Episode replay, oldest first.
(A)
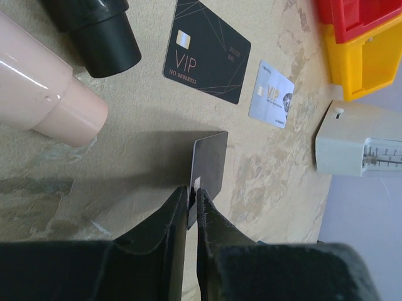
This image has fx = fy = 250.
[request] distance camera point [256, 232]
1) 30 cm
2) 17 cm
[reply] 1
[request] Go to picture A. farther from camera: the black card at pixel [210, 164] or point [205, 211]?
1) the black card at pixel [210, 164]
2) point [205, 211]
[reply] 1
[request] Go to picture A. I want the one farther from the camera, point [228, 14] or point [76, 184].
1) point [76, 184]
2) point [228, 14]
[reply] 2
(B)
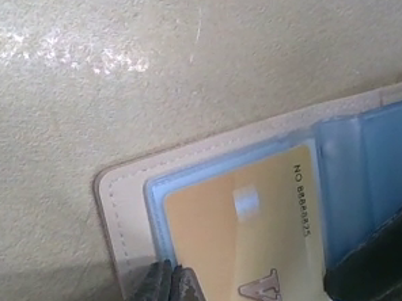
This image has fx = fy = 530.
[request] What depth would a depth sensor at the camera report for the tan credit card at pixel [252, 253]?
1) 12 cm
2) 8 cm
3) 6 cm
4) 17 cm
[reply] 4
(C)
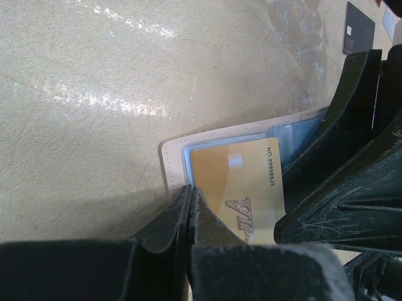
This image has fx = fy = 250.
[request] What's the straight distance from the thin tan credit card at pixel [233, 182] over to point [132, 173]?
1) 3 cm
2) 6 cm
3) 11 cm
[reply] 2
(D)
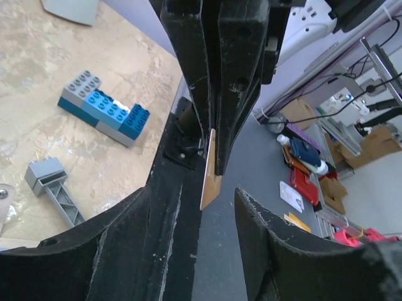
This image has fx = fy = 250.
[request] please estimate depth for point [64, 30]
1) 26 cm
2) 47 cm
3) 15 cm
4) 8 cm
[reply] 2
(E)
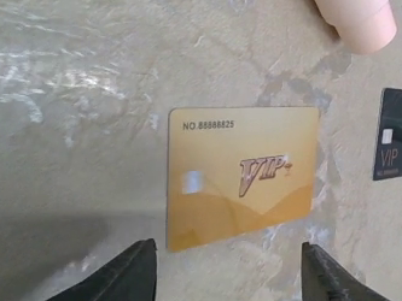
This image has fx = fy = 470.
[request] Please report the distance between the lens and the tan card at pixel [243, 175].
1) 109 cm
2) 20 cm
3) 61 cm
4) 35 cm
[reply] 2
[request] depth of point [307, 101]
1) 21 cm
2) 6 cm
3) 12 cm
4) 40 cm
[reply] 1
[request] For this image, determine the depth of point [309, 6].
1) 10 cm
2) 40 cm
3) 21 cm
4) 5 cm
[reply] 3
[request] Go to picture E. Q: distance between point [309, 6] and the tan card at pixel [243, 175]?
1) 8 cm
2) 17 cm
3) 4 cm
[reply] 1
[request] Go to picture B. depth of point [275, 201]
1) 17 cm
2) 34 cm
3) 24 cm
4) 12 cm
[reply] 1
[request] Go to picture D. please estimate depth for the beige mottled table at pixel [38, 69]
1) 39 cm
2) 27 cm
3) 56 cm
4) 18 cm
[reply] 1
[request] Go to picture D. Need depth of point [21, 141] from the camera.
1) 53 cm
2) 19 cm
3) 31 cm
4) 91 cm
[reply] 3
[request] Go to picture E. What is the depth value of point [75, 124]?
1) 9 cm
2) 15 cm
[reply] 2
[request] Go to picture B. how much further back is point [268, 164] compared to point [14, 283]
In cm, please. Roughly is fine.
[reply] 4 cm
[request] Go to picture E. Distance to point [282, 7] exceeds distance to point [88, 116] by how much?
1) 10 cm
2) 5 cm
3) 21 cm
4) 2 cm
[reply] 2
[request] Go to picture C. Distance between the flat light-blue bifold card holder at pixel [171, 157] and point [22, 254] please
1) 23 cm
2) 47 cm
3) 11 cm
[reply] 3
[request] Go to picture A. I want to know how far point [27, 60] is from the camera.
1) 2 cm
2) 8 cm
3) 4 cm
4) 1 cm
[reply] 2
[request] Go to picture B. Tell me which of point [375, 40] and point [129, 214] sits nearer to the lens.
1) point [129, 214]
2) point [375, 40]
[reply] 1
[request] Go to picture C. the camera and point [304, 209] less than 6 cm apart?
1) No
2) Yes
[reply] 1
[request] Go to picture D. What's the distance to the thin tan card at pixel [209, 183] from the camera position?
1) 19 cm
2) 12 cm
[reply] 1
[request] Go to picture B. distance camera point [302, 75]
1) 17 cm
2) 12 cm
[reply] 1
